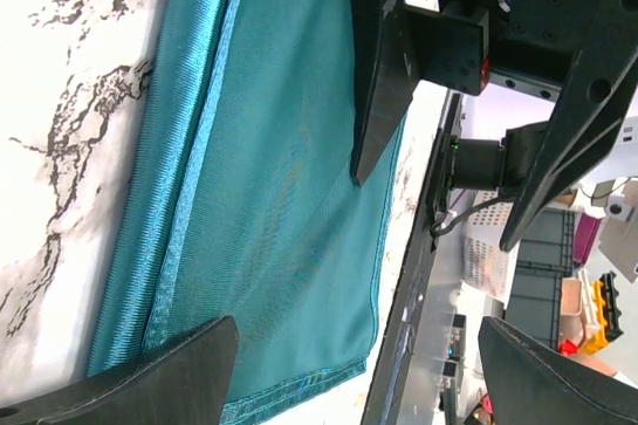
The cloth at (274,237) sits 0.053 metres from the gripper's fingertips.
